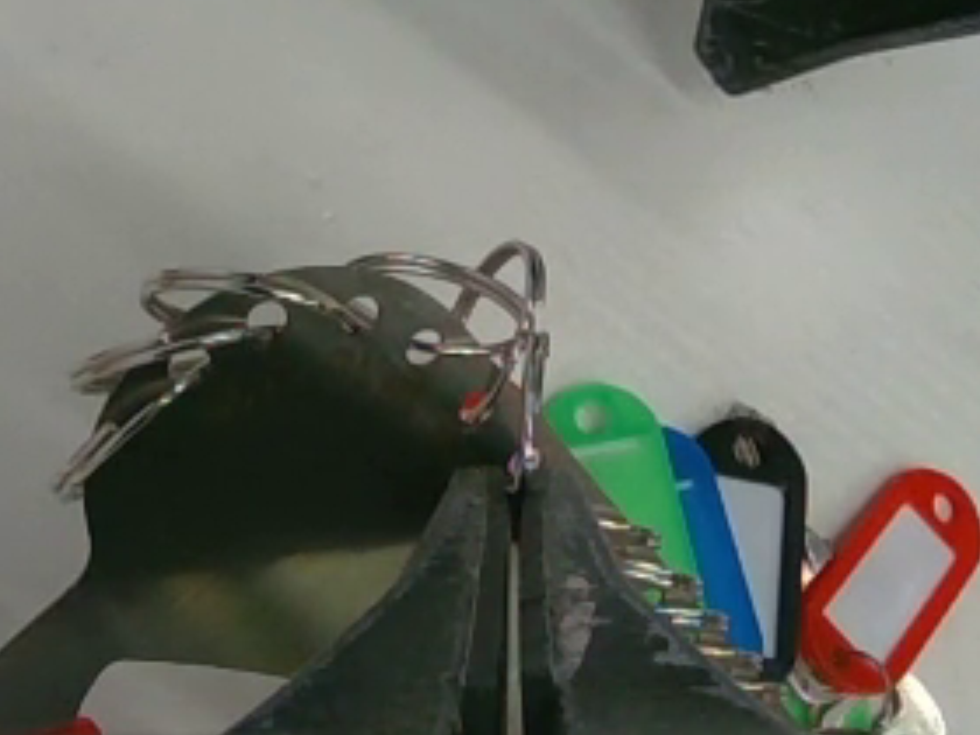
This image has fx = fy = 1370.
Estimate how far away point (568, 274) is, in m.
0.240
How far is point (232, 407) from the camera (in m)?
0.201
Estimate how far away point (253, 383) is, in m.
0.202
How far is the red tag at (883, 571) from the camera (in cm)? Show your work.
True span ≈ 2.4 cm
Edge pixels: (841, 543), (946, 613)
Apparent span = √((946 − 841)² + (613 − 543)²) = 126 px
Depth = focal length × true span ÷ apparent span = 1370 × 2.4 ÷ 126 = 26.1 cm
